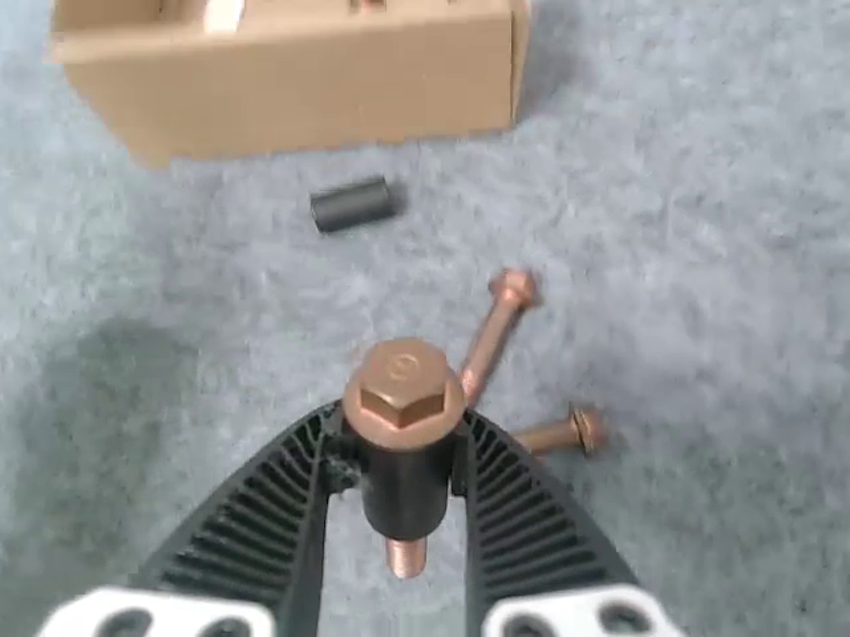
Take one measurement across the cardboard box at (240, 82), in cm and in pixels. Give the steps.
Actual size ≈ 18.4 cm
Endpoints: (71, 82), (519, 82)
Size in the image = 519 - 71 = 448 px
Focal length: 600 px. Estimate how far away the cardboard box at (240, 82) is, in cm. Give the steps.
Distance = focal length * actual size / size in the image = 600 * 18.4 / 448 = 24.6 cm
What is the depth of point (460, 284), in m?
0.253
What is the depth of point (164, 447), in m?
0.239
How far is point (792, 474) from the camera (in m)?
0.210
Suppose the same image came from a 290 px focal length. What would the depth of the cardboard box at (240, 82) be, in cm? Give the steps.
Distance = focal length * actual size / size in the image = 290 * 18.4 / 448 = 11.9 cm
